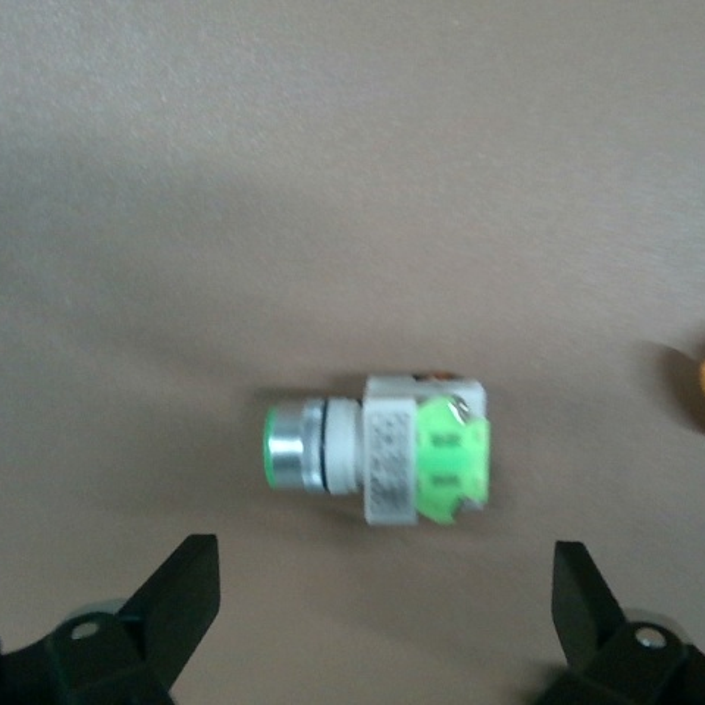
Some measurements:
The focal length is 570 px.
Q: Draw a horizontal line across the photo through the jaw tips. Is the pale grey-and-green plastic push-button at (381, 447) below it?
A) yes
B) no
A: B) no
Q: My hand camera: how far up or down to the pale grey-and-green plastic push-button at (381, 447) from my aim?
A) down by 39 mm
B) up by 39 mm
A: B) up by 39 mm
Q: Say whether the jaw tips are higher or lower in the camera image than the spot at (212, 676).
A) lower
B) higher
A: B) higher
